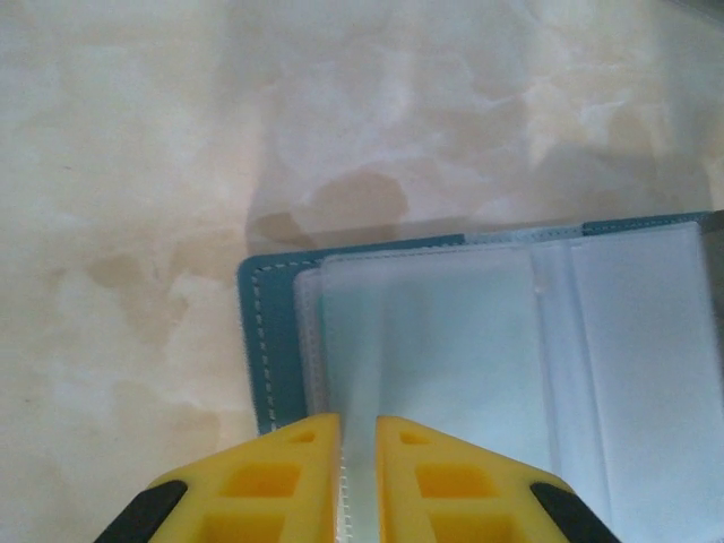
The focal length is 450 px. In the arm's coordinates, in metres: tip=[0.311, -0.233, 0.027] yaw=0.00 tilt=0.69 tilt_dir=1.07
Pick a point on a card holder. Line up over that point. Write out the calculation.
Card holder: pixel (278, 338)
Spot straight below the gripper: (353, 434)
Gap right in the image ≈ -0.016 m
Gap up in the image ≈ 0.021 m
Image right, in the arm's axes = (cos(yaw), sin(yaw)) = (cos(0.00), sin(0.00)) = (1.000, 0.000)
Image up, in the arm's axes = (-sin(yaw), cos(yaw)) = (0.000, 1.000)
Move = gap right · image right + gap up · image up = -0.016 · (1.000, 0.000) + 0.021 · (0.000, 1.000) = (-0.016, 0.021) m
New position = tip + move = (0.311, -0.233) + (-0.016, 0.021) = (0.295, -0.212) m
Length of the move = √((-0.016)² + 0.021²) = 0.026 m
Already lined up (within 0.02 m)? 0.026 ≥ 0.02, so no
